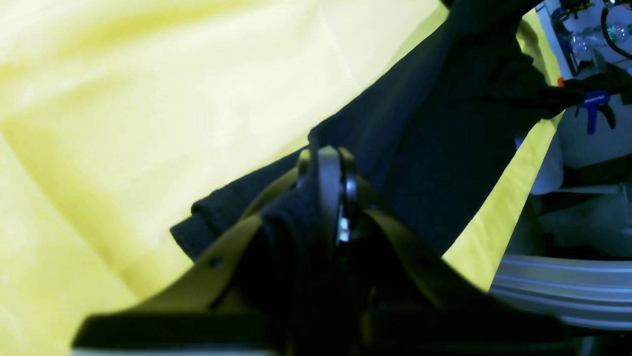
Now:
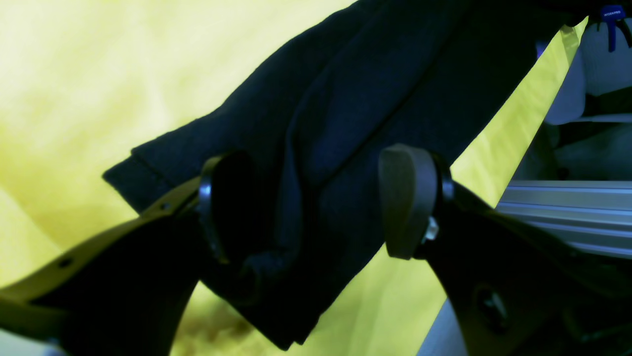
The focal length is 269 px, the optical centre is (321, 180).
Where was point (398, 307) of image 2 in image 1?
out of view
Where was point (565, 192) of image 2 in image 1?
[552, 268]
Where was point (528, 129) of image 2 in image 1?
[514, 208]
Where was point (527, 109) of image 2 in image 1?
[512, 190]
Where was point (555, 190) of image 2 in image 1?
[544, 266]
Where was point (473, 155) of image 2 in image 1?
[471, 232]
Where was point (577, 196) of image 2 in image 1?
[564, 272]
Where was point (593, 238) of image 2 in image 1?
[583, 313]
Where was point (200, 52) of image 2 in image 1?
[262, 155]
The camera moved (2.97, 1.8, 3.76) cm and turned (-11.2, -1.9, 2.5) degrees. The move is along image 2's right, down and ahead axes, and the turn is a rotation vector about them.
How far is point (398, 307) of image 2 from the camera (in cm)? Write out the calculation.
Match in image 1: out of view, so can't triangulate
Depth ≈ 22.3 cm
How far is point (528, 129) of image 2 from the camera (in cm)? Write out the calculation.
Match in image 1: (514, 208)
Lens distortion: small
With the camera's turn undone = (514, 208) rotated by (11.2, 1.9, -2.5) degrees = (528, 146)
Parallax in y = 146 - 129 = 17 px
Pixels from centre = 146 - 180 = -34 px
Depth = (focal length · move down - pixels from centre · move ahead) / parallax = (269 · 1.8 - (-34) · 3.76) / 17 = (484.2 - (-127.84)) / 17 = 612.04 / 17 = 36.0 cm
